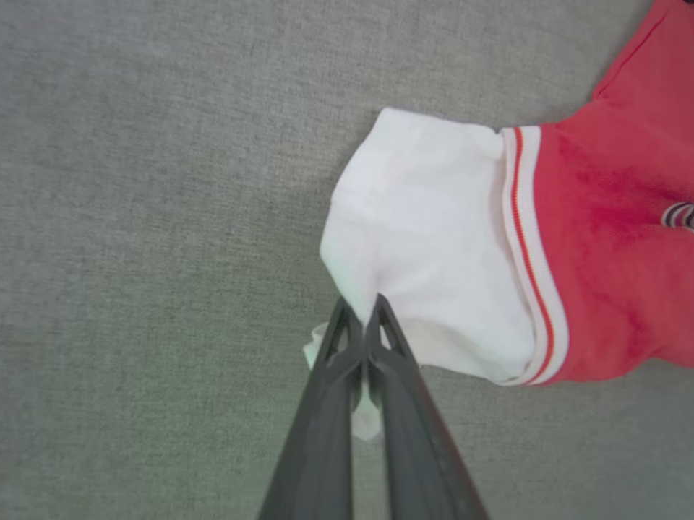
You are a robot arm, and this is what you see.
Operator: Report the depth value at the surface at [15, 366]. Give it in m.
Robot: 0.118
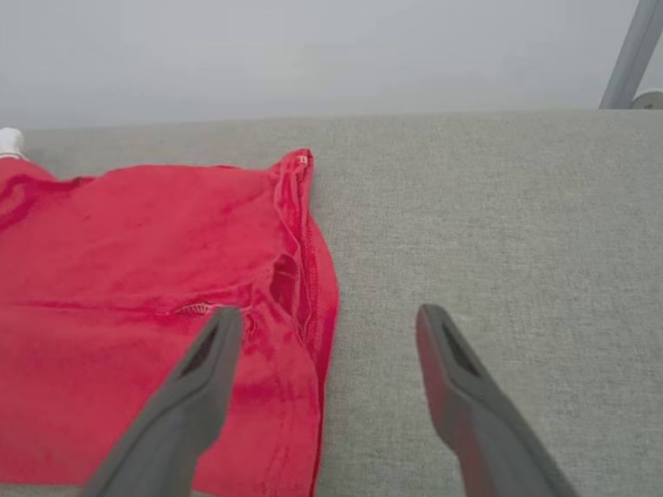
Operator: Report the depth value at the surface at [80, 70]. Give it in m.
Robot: 0.547
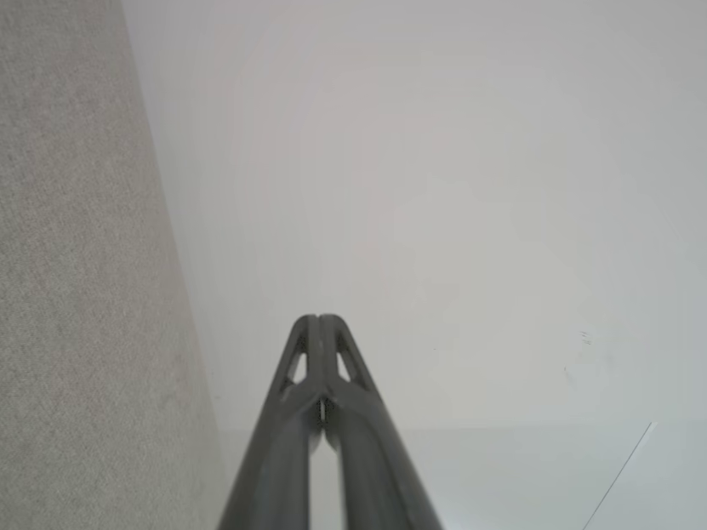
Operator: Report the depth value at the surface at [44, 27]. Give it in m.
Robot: 0.197
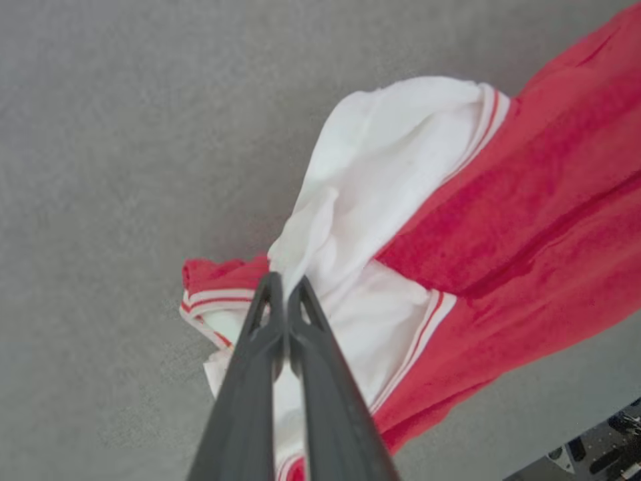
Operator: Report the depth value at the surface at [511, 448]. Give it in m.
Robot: 0.250
